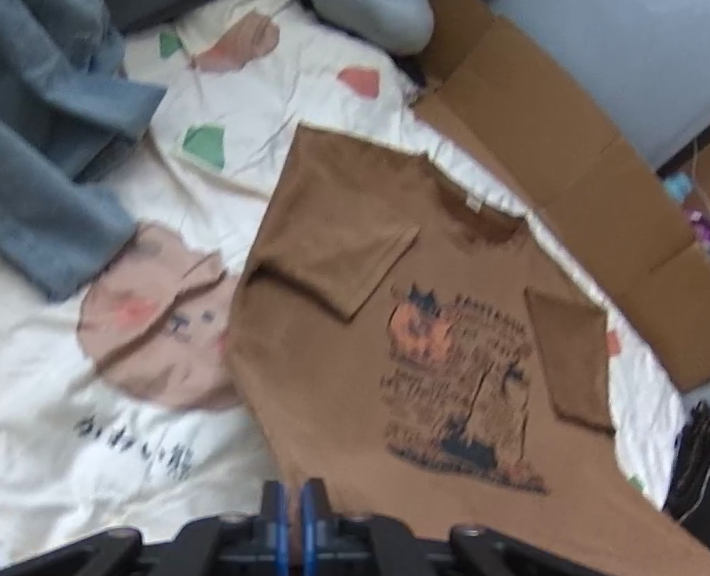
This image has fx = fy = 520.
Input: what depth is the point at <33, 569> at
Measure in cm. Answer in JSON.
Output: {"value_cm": 6.6}
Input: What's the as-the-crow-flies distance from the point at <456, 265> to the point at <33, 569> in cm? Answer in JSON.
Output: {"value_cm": 60.4}
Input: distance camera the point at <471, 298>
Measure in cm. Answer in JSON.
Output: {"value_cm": 61.9}
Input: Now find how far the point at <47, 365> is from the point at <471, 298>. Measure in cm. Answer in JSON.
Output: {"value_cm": 47.0}
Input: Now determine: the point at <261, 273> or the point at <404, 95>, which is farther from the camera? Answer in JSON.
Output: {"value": "point at <404, 95>"}
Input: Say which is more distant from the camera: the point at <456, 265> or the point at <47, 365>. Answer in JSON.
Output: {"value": "point at <456, 265>"}
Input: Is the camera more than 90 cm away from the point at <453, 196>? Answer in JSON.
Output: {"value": false}
